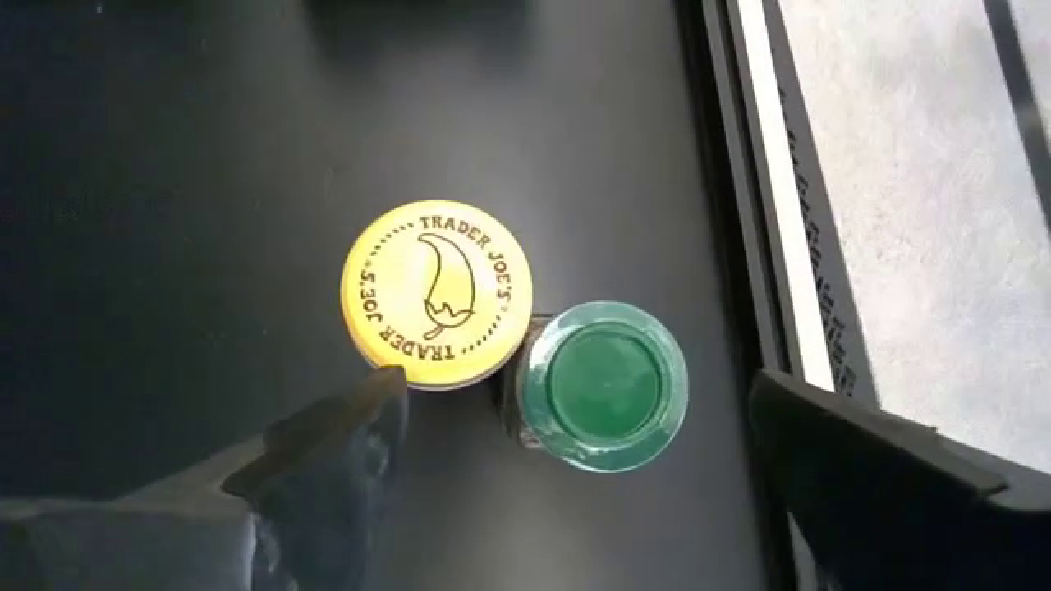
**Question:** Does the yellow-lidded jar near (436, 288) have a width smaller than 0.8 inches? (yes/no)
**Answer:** No

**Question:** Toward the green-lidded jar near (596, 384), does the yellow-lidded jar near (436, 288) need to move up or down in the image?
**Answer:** down

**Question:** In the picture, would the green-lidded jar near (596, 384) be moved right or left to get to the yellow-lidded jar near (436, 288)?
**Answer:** left

